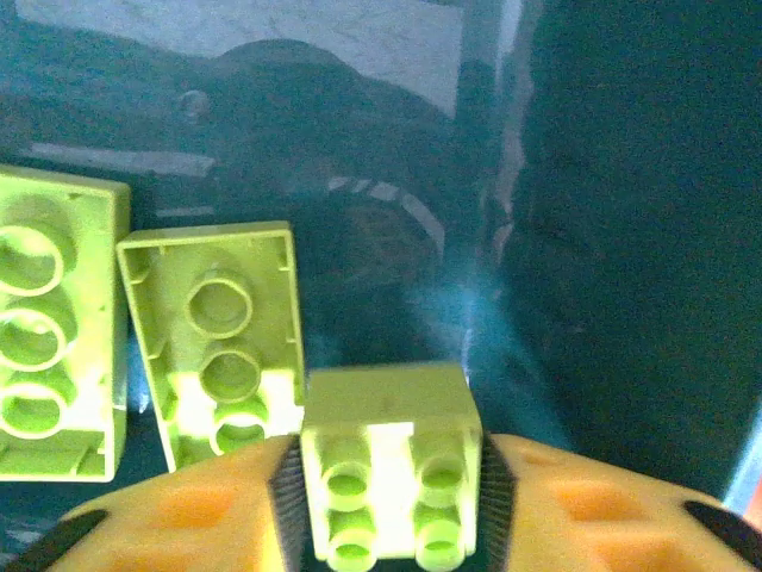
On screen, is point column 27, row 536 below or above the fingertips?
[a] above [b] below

b

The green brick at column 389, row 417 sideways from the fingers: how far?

Left: 0.1 centimeters.

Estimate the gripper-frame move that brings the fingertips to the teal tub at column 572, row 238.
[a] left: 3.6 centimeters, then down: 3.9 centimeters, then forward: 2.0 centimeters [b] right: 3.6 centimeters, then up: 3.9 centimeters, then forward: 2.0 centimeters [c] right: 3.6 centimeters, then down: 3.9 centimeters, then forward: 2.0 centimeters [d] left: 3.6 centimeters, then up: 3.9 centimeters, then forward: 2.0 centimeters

b

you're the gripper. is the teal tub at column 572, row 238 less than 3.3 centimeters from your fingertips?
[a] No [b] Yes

a

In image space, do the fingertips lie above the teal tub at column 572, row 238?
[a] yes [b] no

b

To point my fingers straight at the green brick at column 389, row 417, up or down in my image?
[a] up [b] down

a

